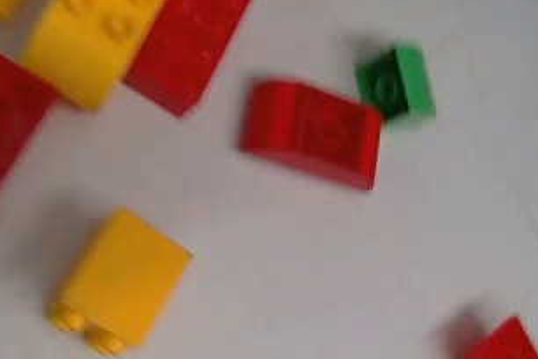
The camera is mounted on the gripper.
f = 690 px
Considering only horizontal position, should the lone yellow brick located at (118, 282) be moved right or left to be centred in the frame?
Right
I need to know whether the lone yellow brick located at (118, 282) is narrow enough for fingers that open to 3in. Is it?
Yes
